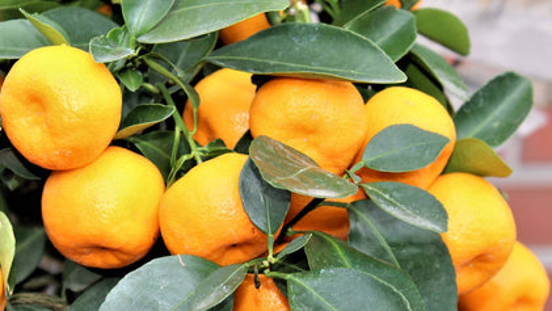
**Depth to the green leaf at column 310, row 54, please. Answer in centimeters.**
37 centimeters

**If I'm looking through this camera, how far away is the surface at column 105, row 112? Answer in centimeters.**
36 centimeters

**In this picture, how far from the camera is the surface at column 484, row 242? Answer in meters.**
0.39 meters

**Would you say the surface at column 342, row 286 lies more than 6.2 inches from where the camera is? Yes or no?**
yes

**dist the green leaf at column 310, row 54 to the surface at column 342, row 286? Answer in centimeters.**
8 centimeters

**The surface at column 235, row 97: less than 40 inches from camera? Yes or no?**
yes

